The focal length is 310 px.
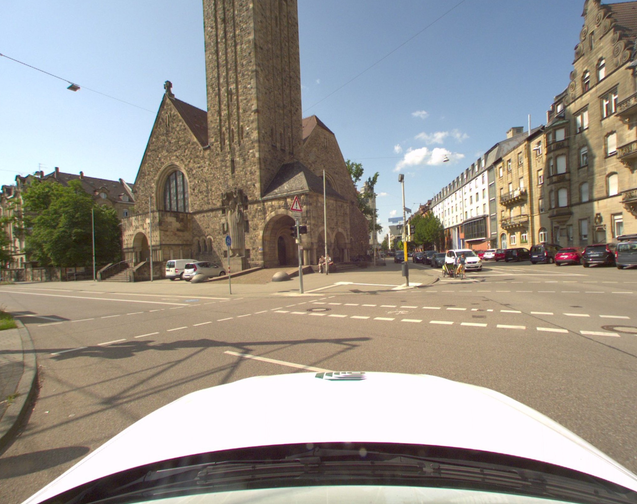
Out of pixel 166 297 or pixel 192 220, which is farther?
pixel 192 220

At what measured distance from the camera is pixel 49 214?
142 ft

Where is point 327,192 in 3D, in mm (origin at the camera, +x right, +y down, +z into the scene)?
(855, -5446, 28381)

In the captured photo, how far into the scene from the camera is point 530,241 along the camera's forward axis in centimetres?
3954

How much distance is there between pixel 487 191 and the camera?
54343 mm

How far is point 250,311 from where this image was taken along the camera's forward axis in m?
9.70

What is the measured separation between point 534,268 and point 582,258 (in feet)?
13.7

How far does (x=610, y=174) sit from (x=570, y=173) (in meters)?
5.27

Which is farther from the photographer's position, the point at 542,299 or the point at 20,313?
the point at 20,313

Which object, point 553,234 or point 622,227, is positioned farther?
point 553,234

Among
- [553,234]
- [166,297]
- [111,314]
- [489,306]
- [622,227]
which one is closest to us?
[489,306]

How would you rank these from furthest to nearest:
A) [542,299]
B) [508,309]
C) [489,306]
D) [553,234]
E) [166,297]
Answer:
[553,234] → [166,297] → [542,299] → [489,306] → [508,309]

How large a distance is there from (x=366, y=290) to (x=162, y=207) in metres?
32.6

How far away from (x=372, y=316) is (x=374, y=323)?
810 mm

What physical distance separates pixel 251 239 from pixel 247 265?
2.48 meters

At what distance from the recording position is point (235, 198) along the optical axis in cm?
3060

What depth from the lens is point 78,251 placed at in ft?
124

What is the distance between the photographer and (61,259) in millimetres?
37086

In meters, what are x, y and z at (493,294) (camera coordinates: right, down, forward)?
(6.46, 1.53, 10.91)

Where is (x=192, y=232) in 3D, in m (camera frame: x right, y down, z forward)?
(-13.65, -2.11, 34.38)

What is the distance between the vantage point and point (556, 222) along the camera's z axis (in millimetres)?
34537

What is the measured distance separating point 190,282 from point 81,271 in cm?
2387

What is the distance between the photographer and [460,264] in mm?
18021
